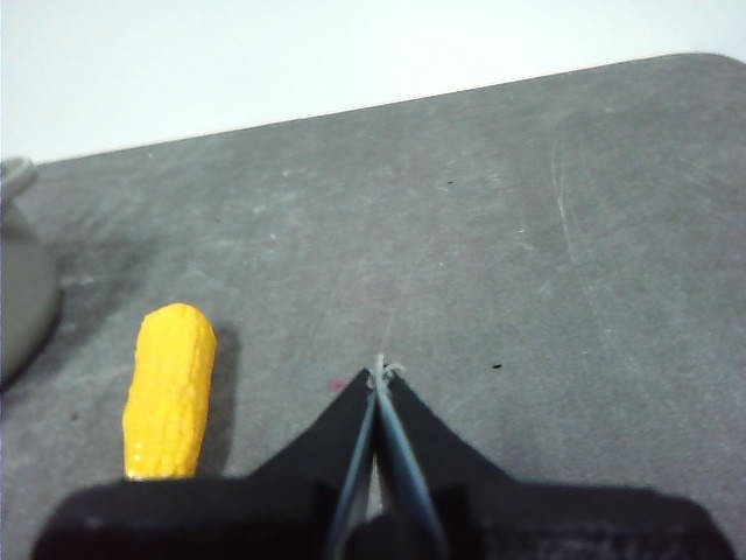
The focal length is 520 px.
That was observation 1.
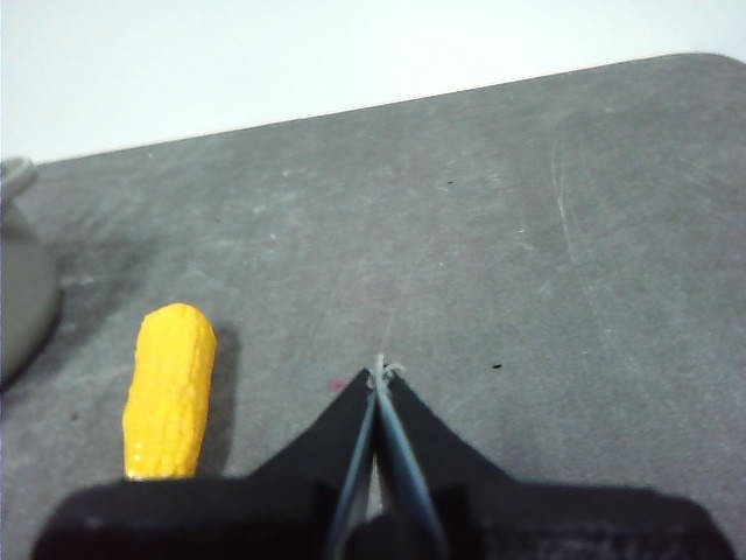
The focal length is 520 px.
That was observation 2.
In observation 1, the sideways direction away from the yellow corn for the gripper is right.
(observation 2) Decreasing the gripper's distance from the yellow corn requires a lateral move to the left.
